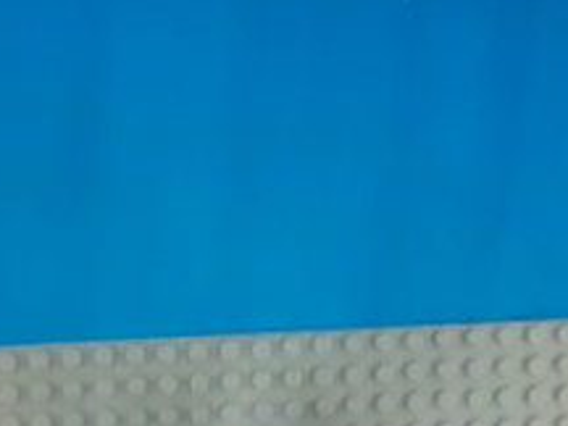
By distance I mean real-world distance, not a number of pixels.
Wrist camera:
how far away is the point at x=401, y=277 from the point at x=64, y=143
Tell me briefly.

approx 93 millimetres

How far apart are the point at x=487, y=343 and the point at x=456, y=195 in real space, point to point? Tell me briefly.

Straight line: 39 millimetres.

Find out if the point at x=11, y=411 is farther than 400 millimetres from the camera

No

distance from camera to the point at x=259, y=72? Tell me briefly.

The camera is 300 millimetres from the point at x=259, y=72.

Give me the range from the camera to the point at x=456, y=195. Tell me briefly.

The camera is 308 millimetres from the point at x=456, y=195.

Next, the distance between the point at x=259, y=72 and the point at x=290, y=27. Tell me briefly.

It's about 14 millimetres.

Report the depth value at the point at x=401, y=277. Tell me briefly.

Estimated at 307 millimetres.

How far is the point at x=64, y=143 from me, looking through this camera? Tell me briefly.

About 296 millimetres.

